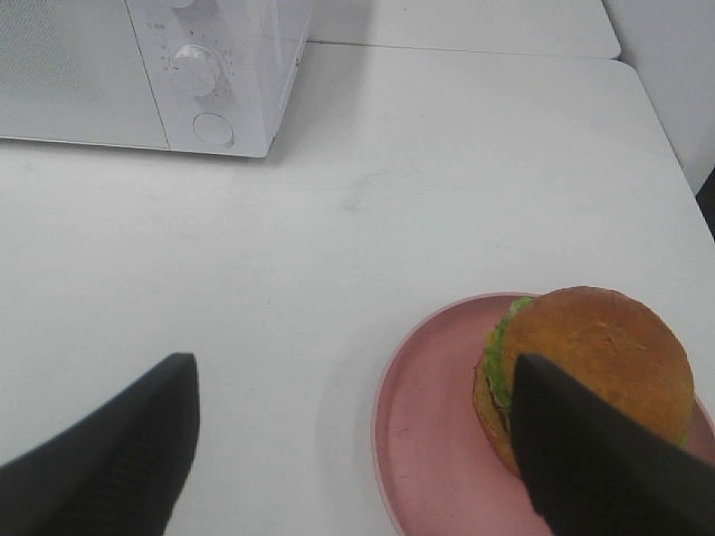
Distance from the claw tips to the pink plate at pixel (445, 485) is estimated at 24.1 cm.
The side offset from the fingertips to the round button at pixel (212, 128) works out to 12.2 cm left.
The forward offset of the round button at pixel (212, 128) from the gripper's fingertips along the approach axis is 40.9 cm.
